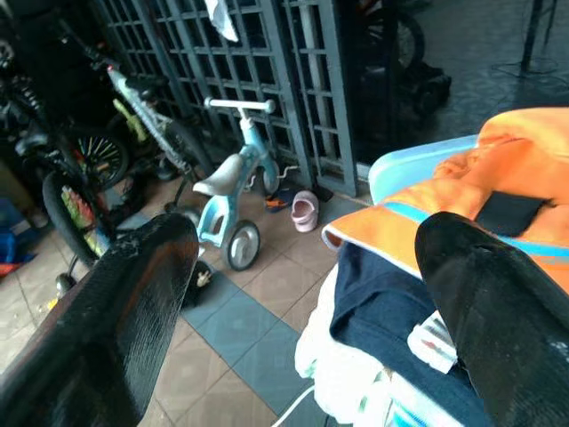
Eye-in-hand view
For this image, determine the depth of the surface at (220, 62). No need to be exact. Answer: Roughly 137 centimetres
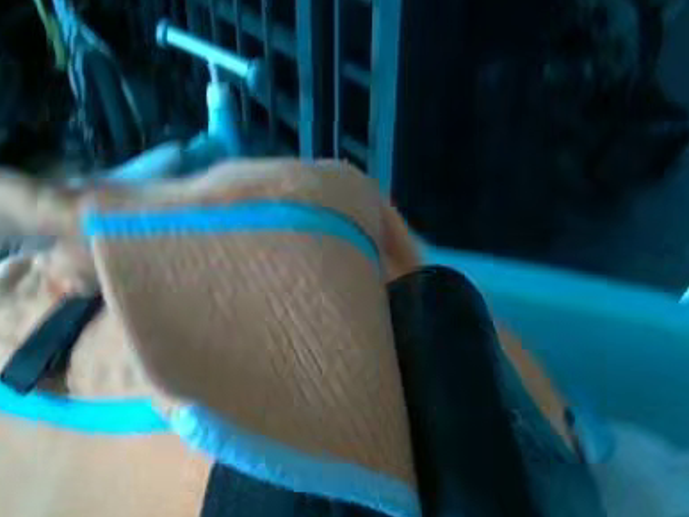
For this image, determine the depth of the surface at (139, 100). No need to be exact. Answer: Roughly 140 centimetres
